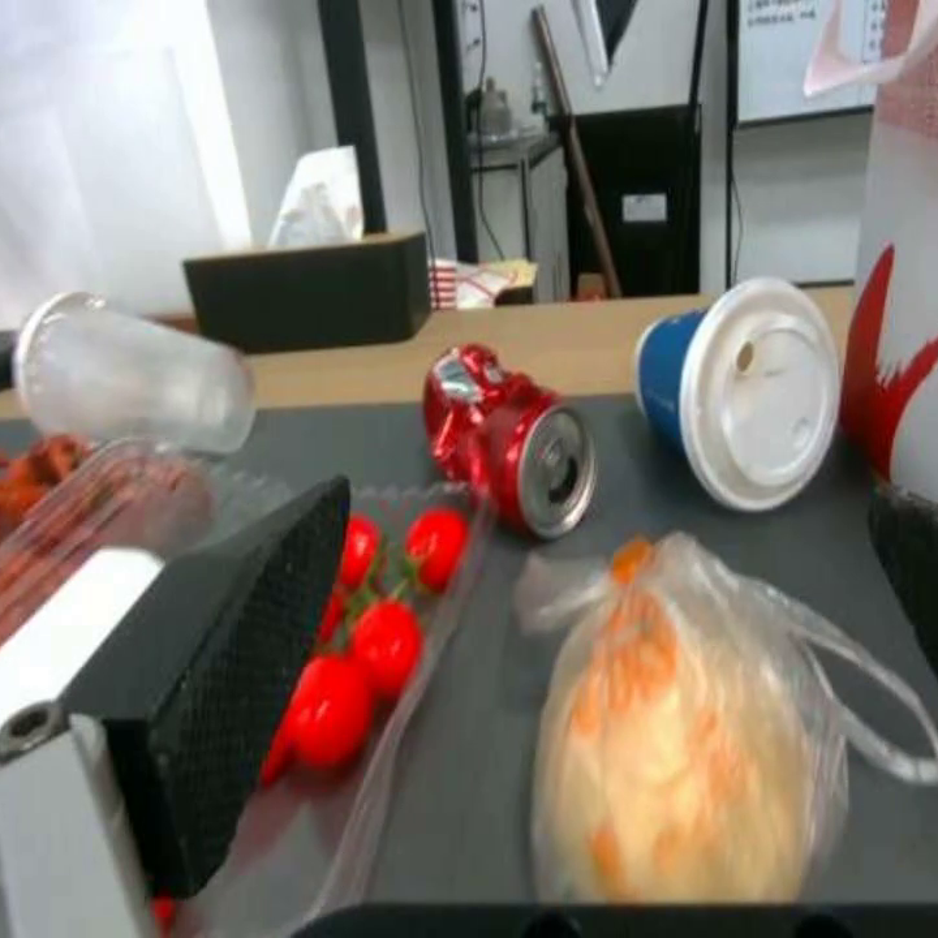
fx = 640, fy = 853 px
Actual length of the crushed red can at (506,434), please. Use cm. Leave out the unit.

12.6

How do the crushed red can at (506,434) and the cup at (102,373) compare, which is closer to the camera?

crushed red can

